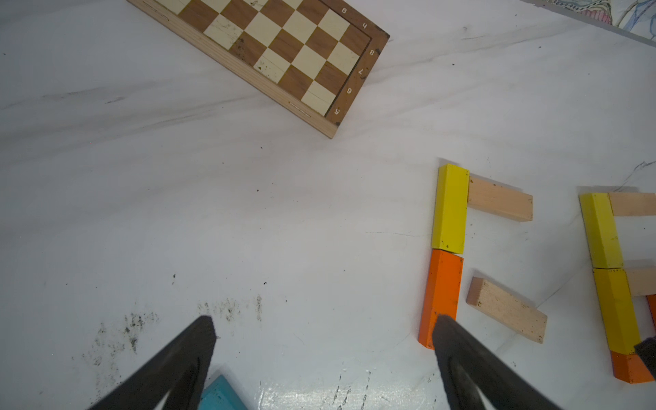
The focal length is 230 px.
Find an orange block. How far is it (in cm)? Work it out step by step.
Pixel: (445, 272)
Edge pixels: (424, 297), (458, 302)
Apparent size = sqrt((458 - 424)^2 + (302 - 297)^2) = 34 px
Physical size: about 3.3 cm
Distance = focal length * physical size / apparent size = 230 * 3.3 / 34 = 22.3 cm
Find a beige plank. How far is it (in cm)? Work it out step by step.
Pixel: (488, 298)
Edge pixels: (469, 287), (545, 331)
Apparent size = sqrt((545 - 469)^2 + (331 - 287)^2) = 88 px
Physical size: about 9.2 cm
Distance = focal length * physical size / apparent size = 230 * 9.2 / 88 = 24.0 cm
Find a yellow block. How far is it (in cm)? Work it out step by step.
Pixel: (449, 222)
Edge pixels: (447, 251), (455, 165)
Apparent size = sqrt((455 - 447)^2 + (251 - 165)^2) = 86 px
Physical size: about 8.9 cm
Distance = focal length * physical size / apparent size = 230 * 8.9 / 86 = 23.8 cm
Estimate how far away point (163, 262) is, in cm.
19.7
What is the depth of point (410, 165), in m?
0.262
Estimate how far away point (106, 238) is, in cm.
19.1
